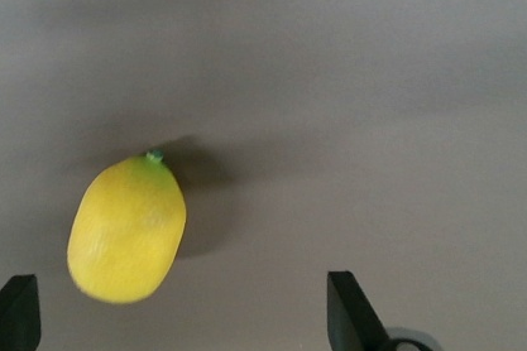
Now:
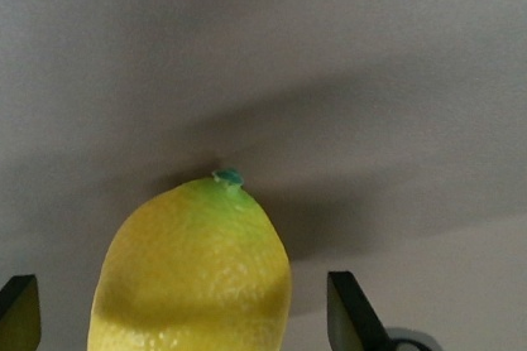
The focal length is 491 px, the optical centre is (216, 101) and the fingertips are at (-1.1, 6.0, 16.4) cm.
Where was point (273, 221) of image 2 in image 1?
[182, 187]
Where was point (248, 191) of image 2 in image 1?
[166, 162]
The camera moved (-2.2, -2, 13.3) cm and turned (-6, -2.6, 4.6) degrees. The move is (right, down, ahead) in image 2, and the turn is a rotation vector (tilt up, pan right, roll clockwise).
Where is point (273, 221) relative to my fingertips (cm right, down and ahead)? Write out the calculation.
Match in image 1: (182, 187)
Lens distortion: small
Corrected for the turn = (182, 187) rotated by (6, 2.6, -4.6) degrees = (209, 136)
Parallax in y = 136 − 221 = -85 px
Pixels from centre = 136 − 101 = 35 px
Depth = (focal length × move down − pixels from centre × move ahead) ÷ parallax = (491 × (-2) − 35 × 13.3) ÷ (-85) = (-982 − 465.5) ÷ (-85) = -1447.5 ÷ (-85) = 17.0 cm
Right of the camera = (x − centre x) × depth ÷ focal length = (273 − 216) × 17.0 ÷ 491 = 2.0 cm
Down from the camera = (y − centre y) × depth ÷ focal length = (221 − 101) × 17.0 ÷ 491 = 4.2 cm
Offset = (right, down, depth) − fingertips = (2.0, 4.2, 17.0) − (-1.1, 6.0, 16.4) = (3.1, -1.8, 0.6) cm
Between the fingers? maybe
